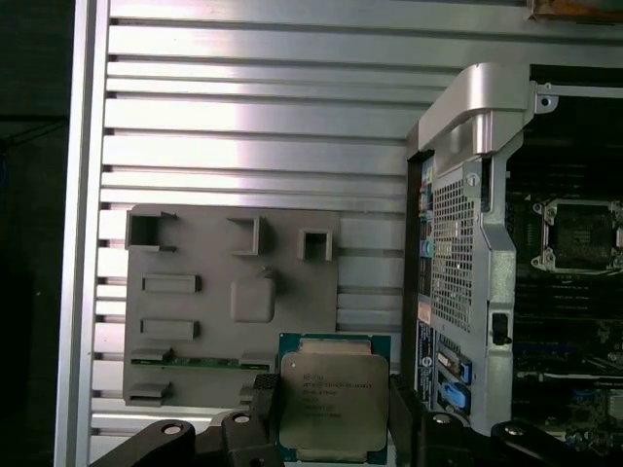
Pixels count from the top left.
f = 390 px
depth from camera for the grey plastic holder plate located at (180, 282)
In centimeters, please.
39.2 cm
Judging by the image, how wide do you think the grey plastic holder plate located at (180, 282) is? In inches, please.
8.5 in
